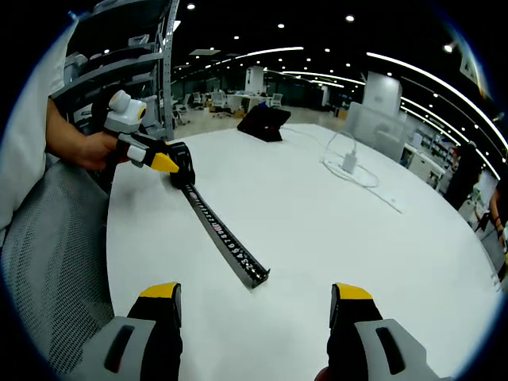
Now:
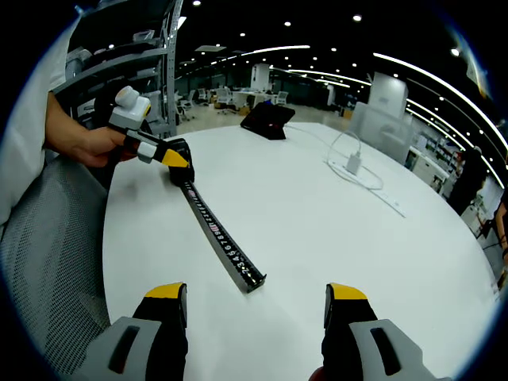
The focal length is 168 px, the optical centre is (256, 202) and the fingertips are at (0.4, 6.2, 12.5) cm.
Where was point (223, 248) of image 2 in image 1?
[227, 246]
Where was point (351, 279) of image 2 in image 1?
[353, 276]
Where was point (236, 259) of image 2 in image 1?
[240, 256]
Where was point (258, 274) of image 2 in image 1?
[262, 270]
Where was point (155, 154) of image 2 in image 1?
[144, 158]
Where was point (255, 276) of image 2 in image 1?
[259, 271]
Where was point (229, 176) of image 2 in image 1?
[230, 178]
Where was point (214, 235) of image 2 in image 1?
[218, 234]
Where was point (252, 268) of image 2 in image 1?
[255, 264]
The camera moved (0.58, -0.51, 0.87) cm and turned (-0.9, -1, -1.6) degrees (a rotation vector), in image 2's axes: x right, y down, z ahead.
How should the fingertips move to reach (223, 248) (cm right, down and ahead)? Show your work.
Match in image 1: (227, 246)
Lens distortion: small
Corrected for the turn = (227, 246) rotated by (0.9, 1, 1.6) degrees = (229, 242)
Parallax in x = 229 - 223 = 6 px, too small to triangulate
Depth: about 20.5 cm
Right of the camera: about -4.2 cm
Down from the camera: about 5.9 cm
From the fingertips = (right, down, depth) - fingertips = (-4.2, 5.9, 20.5) - (0.4, 6.2, 12.5) = (-4.6, -0.3, 8.0) cm
Would closing now pinch that exact spot? no
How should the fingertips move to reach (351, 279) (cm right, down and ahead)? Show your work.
Match in image 1: (353, 276)
Lens distortion: too large to triangulate
Depth: about 19.0 cm
Right of the camera: about 13.3 cm
Down from the camera: about 10.8 cm
From the fingertips = (right, down, depth) - fingertips = (13.3, 10.8, 19.0) - (0.4, 6.2, 12.5) = (12.9, 4.6, 6.5) cm
Would closing now pinch that exact spot? no
